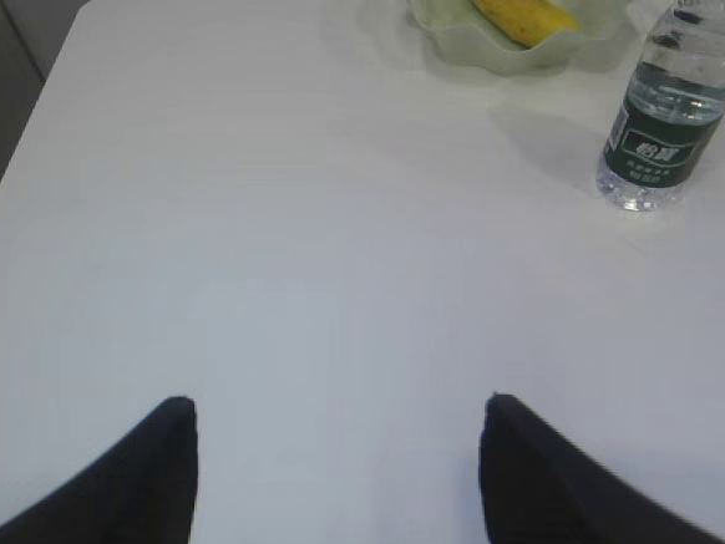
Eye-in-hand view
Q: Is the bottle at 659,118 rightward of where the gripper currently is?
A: yes
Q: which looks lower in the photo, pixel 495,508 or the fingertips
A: pixel 495,508
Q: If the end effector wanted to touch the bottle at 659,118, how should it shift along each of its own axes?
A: 19.8 cm right, 2.9 cm up and 28.5 cm forward
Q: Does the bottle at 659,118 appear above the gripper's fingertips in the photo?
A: yes
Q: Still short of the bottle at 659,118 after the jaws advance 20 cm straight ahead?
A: yes
